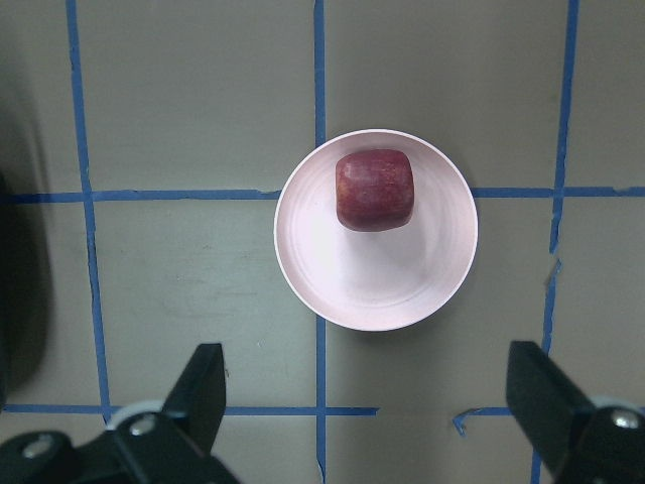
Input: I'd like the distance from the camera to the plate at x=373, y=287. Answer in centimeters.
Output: 48.6 centimeters.
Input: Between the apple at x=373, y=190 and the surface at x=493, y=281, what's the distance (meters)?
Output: 0.184 meters.
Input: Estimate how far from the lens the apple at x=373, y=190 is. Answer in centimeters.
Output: 39.5 centimeters.
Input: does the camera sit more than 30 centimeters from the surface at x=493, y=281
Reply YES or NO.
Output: YES.
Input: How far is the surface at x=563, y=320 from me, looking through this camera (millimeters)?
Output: 495 millimeters.
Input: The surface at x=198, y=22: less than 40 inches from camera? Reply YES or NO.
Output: YES.
